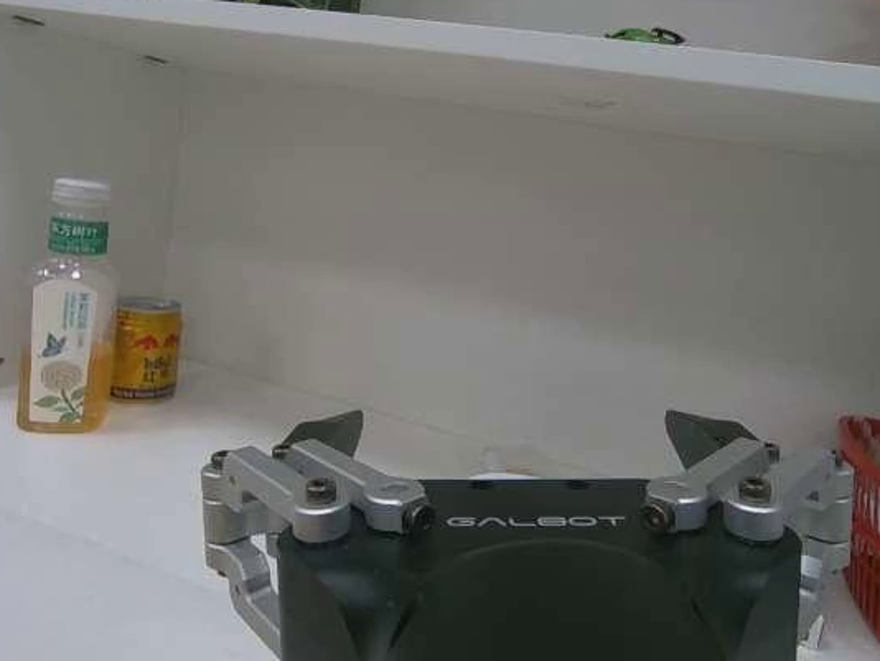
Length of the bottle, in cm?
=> About 20 cm.
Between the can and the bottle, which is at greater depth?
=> The can.
